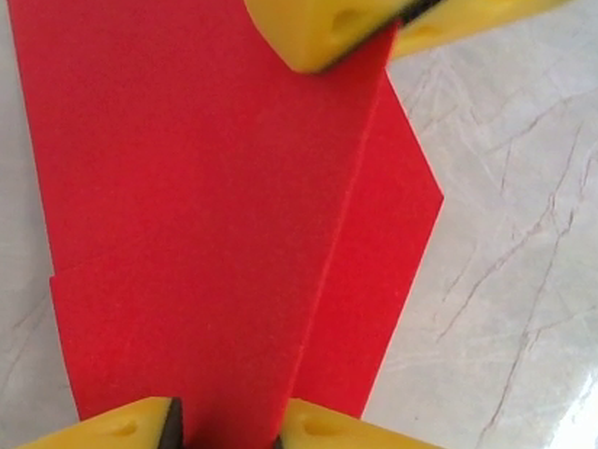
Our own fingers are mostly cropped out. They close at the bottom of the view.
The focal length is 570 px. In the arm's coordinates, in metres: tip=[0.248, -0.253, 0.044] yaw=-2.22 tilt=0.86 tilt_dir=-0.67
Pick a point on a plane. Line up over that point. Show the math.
Plane: pixel (196, 183)
Going straight down, the gripper lands at: (220, 428)
Offset right in the picture ≈ -0.004 m
Offset up in the picture ≈ 0.052 m
Picture right, in the arm's axes = (cos(yaw), sin(yaw)) = (cos(-2.22), sin(-2.22)) = (-0.605, -0.797)
Picture up, in the arm's axes = (-sin(yaw), cos(yaw)) = (0.797, -0.605)
Move = offset right * picture right + offset up * picture up = -0.004 * (-0.605, -0.797) + 0.052 * (0.797, -0.605) = (0.044, -0.028) m
Goal = tip + move = (0.248, -0.253) + (0.044, -0.028) = (0.292, -0.281) m
Length of the move = sqrt(0.044^2 + (-0.028)^2) = 0.052 m
Lined up before the move (within 0.02 m)? 0.052 >= 0.02, so no
